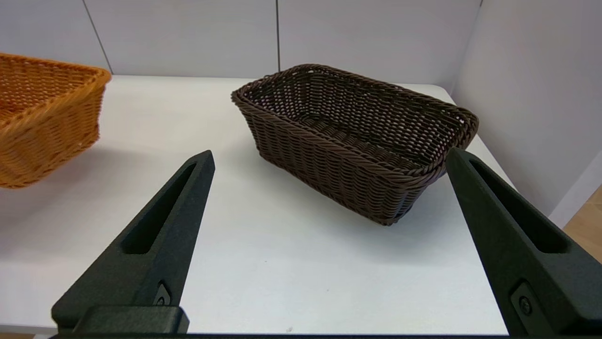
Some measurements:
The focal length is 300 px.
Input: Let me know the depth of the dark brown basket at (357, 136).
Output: 48.7 cm
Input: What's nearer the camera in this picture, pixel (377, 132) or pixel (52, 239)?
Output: pixel (52, 239)
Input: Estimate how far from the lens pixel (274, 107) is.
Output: 47.6 cm
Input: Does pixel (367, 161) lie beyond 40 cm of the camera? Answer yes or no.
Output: no
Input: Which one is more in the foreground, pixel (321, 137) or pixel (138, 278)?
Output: pixel (138, 278)
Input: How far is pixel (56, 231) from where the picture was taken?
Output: 34.2 cm
